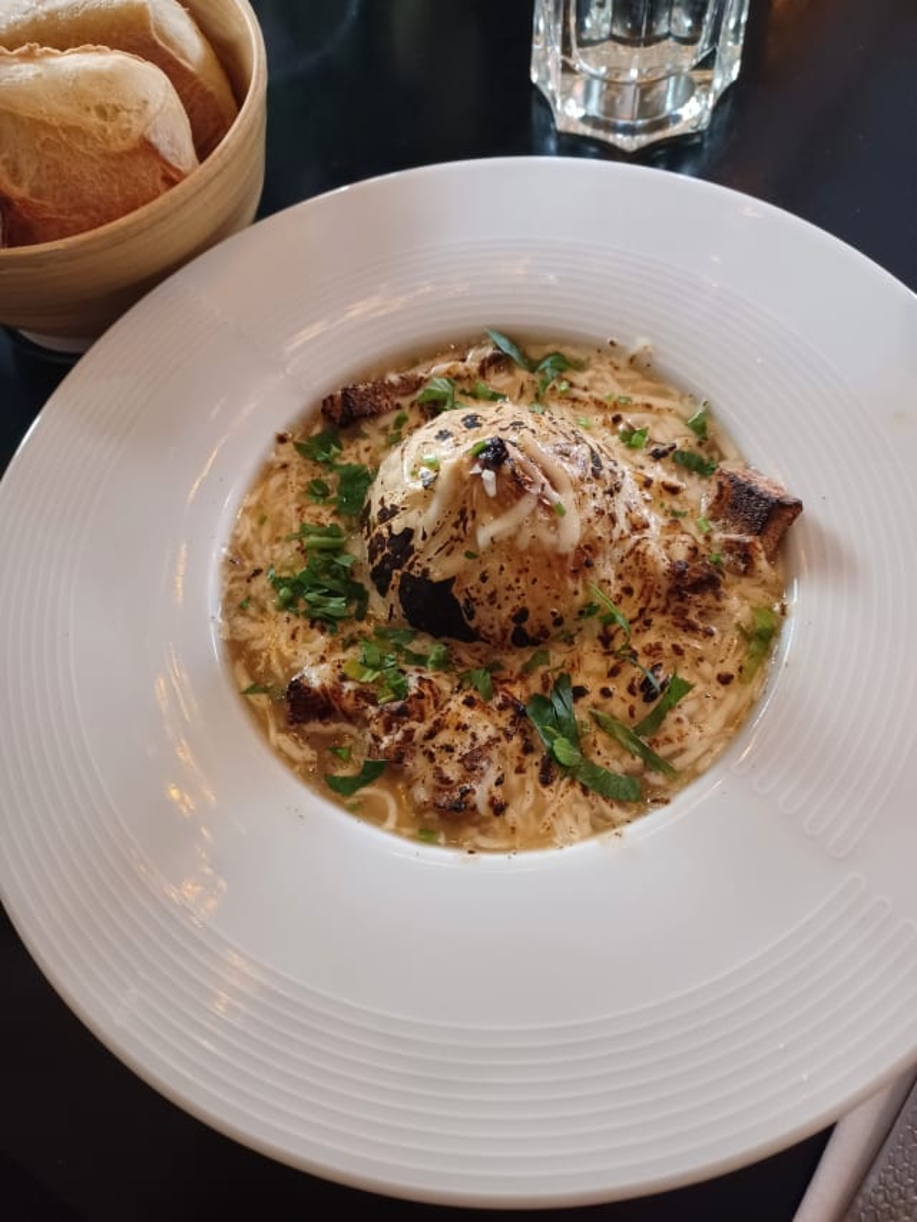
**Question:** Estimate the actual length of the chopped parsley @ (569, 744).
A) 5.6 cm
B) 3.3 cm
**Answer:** B)

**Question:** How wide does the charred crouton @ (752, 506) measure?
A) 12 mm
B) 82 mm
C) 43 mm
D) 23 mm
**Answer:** D)

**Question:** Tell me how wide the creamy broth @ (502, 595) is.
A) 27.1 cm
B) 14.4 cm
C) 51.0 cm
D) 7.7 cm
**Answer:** B)

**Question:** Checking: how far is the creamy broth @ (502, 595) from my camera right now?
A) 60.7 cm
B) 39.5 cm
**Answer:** B)

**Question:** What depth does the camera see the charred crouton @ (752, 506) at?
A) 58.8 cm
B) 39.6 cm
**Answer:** B)

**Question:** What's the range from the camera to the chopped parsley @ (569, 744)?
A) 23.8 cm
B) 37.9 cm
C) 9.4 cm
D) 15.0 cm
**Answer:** B)

